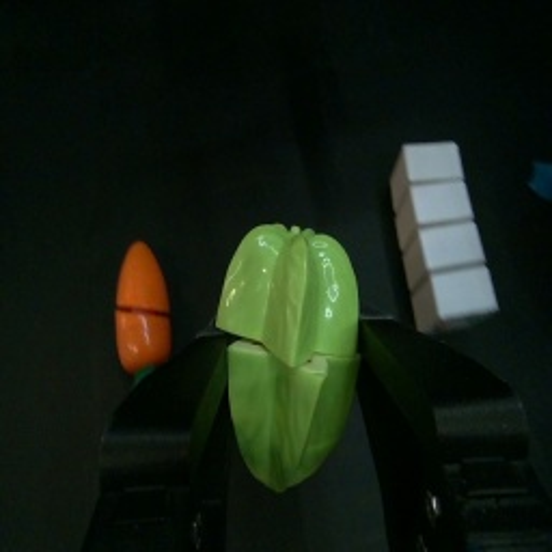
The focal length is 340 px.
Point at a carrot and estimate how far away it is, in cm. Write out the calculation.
Pixel: (141, 305)
Endpoints: (115, 308), (169, 308)
Size in pixels = 169 − 115 = 54 px
Real size ≈ 3.3 cm
Depth = focal length × real size / size in pixels = 340 × 3.3 / 54 = 20.8 cm
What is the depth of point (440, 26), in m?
0.306
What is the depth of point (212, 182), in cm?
26.4
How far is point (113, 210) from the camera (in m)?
0.259
